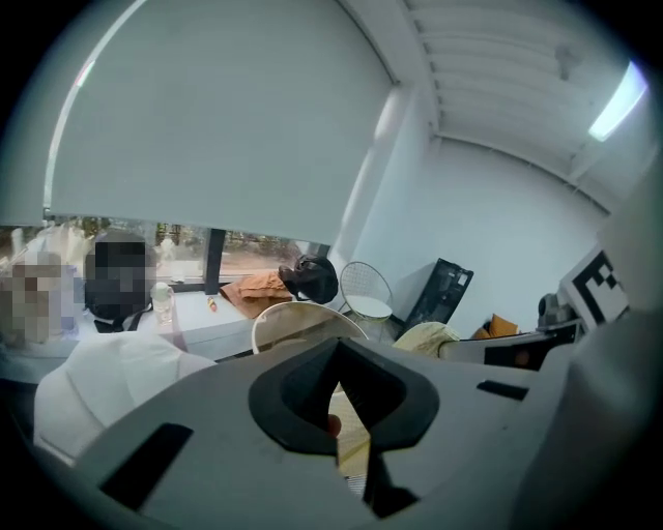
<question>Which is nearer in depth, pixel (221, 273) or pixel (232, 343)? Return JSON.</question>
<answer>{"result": "pixel (232, 343)"}</answer>
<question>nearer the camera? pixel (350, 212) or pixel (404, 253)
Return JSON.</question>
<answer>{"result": "pixel (350, 212)"}</answer>
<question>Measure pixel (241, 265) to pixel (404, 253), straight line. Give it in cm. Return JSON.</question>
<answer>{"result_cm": 184.2}</answer>
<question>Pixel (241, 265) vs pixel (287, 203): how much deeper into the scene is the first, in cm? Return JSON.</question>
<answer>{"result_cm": 22.2}</answer>
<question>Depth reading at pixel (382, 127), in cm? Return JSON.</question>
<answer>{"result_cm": 106.6}</answer>
